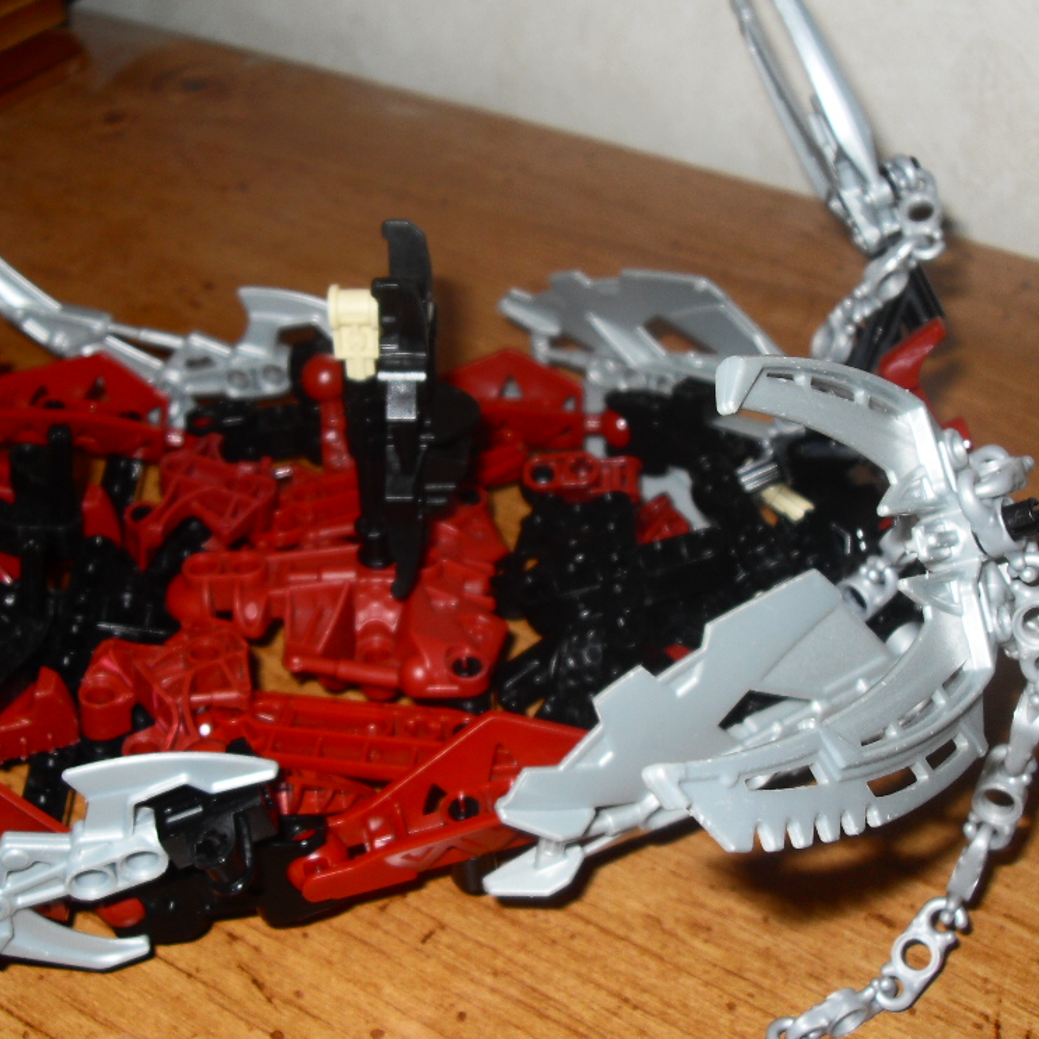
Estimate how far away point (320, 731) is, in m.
0.262
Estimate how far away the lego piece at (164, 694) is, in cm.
27.6
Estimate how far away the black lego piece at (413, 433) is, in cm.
26.3
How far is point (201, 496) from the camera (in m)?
0.307
